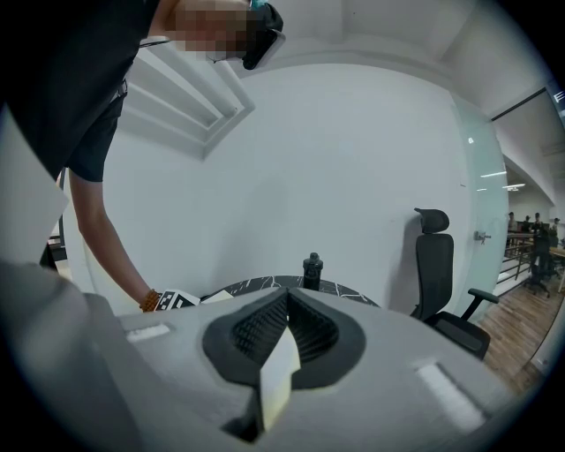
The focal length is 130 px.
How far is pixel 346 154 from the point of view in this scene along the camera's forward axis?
825mm

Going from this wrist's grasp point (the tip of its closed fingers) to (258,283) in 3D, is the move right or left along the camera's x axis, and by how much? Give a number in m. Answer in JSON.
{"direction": "left", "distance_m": 0.150}

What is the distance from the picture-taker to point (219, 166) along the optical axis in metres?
1.099

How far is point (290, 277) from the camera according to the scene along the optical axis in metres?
0.861

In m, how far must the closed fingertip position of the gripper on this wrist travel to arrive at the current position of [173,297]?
0.282

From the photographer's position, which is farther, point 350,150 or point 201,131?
point 201,131

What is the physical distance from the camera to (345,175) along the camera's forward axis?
84.1 centimetres

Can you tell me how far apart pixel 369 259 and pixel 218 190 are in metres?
1.344

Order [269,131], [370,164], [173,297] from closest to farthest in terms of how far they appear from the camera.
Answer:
[173,297] < [370,164] < [269,131]

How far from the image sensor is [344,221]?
2.838ft

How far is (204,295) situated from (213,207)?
95.4cm

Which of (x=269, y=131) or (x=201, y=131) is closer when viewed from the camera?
(x=269, y=131)

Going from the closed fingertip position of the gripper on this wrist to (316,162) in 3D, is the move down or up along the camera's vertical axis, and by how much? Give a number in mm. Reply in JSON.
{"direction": "up", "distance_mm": 486}

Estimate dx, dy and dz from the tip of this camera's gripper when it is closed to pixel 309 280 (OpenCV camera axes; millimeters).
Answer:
(119, 194, 445)

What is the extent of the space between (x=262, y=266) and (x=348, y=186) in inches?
34.51

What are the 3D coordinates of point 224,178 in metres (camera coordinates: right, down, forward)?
(-0.521, -0.398, 1.089)

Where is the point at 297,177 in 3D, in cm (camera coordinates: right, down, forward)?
(10.2, -33.7, 92.6)

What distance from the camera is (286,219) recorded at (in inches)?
38.08

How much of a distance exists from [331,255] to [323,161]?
665mm

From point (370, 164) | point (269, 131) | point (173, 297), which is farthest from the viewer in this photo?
point (269, 131)

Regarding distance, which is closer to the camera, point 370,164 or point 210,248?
point 370,164

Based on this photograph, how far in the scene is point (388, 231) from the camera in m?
0.784

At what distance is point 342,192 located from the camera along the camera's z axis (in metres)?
0.855

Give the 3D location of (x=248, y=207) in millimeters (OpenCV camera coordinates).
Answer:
(-282, -128, 1042)

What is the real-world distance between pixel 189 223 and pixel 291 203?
955 mm

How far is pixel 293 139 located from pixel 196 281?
1.561 m

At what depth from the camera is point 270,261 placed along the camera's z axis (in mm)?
1020
